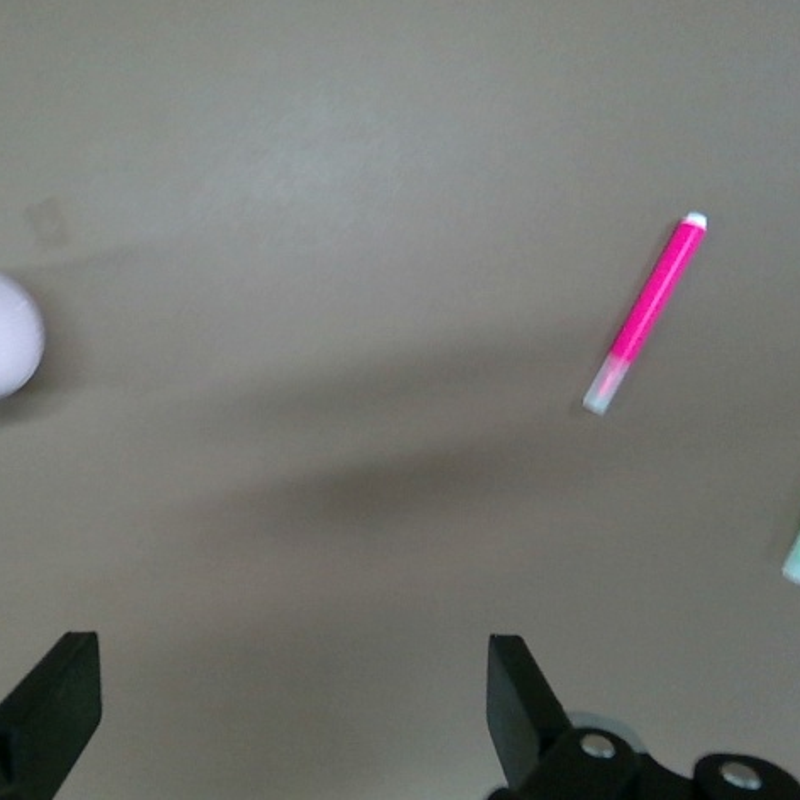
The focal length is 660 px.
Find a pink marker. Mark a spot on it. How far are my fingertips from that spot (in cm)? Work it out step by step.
Where the fingertips would meet: pixel (296, 648), depth ≈ 16.4 cm
Pink marker: pixel (665, 275), depth ≈ 40.0 cm
Ahead = object depth − fingertip depth = 40.0 − 16.4 = 23.6 cm
Right of the fingertips ≈ 21.1 cm
Down from the fingertips ≈ -13.9 cm
Total distance = √(ahead² + right² + down²) = √(23.6² + 21.1² + (-13.9)²) = 34.6 cm
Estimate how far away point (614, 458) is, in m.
0.43
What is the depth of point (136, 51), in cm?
38.6
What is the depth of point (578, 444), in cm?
43.2
